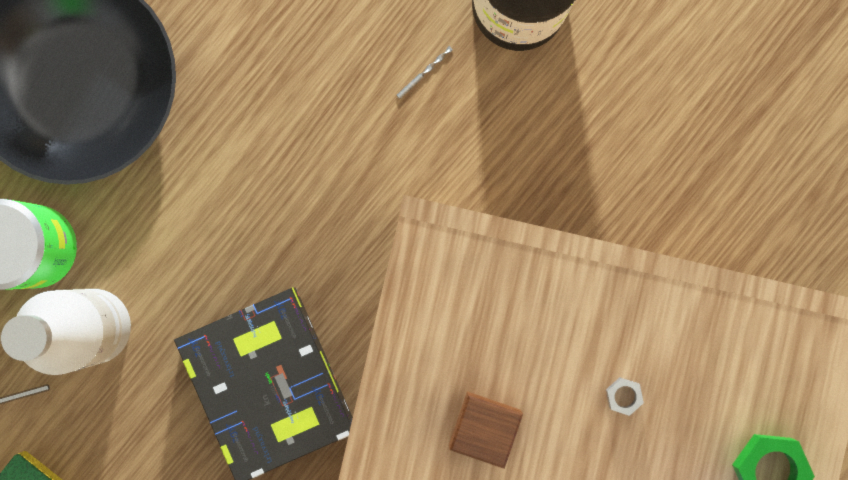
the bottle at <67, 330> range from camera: 116 cm
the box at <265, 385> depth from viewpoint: 129 cm
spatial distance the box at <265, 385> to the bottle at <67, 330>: 18 cm
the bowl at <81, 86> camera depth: 133 cm
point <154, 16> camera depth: 130 cm
